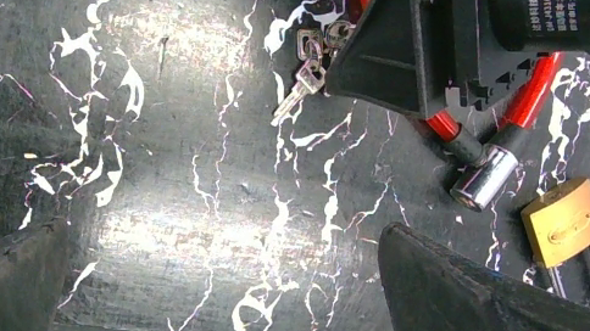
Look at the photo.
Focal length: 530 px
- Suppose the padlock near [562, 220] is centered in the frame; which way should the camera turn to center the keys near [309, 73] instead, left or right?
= left
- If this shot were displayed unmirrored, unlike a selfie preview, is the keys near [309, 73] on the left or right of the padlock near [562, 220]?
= left
